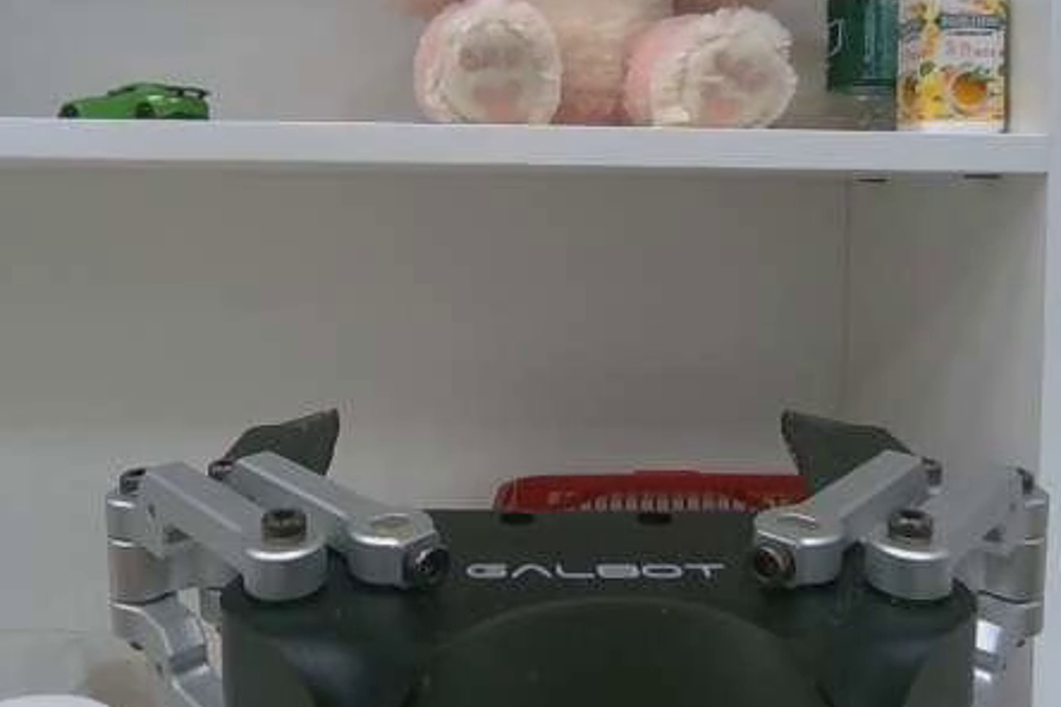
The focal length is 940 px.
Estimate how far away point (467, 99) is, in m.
0.443
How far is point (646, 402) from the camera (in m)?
0.670
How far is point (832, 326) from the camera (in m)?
0.675
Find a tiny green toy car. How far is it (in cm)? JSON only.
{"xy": [135, 101], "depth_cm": 47.9}
